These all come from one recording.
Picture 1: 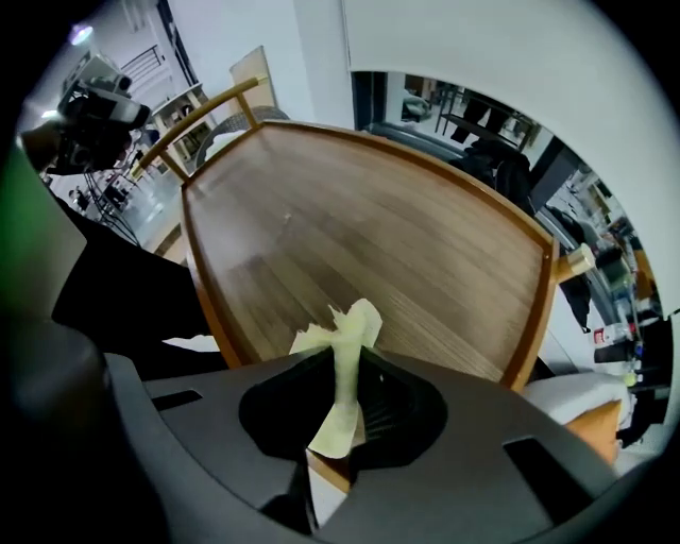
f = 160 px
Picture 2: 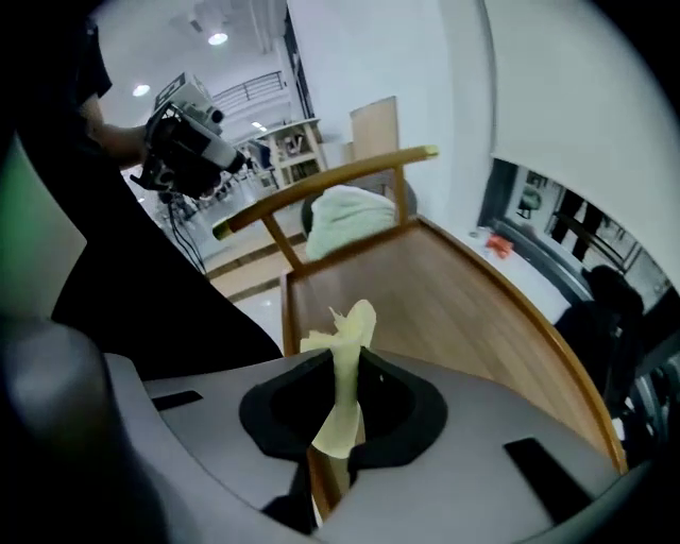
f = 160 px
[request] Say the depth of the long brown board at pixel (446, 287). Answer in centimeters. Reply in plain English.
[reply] The estimated depth of the long brown board at pixel (446, 287) from the camera is 19.6 cm.
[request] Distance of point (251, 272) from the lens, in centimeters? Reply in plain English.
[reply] Measured from the camera, point (251, 272) is 126.8 cm away.
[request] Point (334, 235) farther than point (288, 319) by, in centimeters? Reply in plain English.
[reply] Along the optical axis, point (334, 235) is offset behind point (288, 319) by 40.5 cm.
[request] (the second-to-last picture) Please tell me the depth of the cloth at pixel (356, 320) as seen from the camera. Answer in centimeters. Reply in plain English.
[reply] The camera is separated from the cloth at pixel (356, 320) by 12.6 cm.
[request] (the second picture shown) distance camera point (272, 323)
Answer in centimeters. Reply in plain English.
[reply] The distance between the lens and point (272, 323) is 101.4 cm.
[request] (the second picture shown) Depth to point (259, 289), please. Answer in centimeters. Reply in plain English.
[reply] The picture puts point (259, 289) at a depth of 117.8 cm.
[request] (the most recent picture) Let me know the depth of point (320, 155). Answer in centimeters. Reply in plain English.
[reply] From the look of it, point (320, 155) is 128.4 cm from the camera.
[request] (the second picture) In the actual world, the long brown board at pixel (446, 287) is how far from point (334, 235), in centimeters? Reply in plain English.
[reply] As the crow flies, the long brown board at pixel (446, 287) to point (334, 235) is 48.9 cm.
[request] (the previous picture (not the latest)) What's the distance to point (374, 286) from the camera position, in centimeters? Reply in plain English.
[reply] Along the camera's viewing axis, point (374, 286) is 13.8 cm out.
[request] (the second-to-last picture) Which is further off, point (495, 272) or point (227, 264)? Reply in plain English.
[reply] Comparing point (227, 264) and point (495, 272), the more distant object is point (227, 264).
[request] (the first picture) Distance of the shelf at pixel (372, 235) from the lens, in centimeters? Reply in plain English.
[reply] The picture puts the shelf at pixel (372, 235) at a depth of 15.6 cm.
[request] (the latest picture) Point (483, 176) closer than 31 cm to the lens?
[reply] no
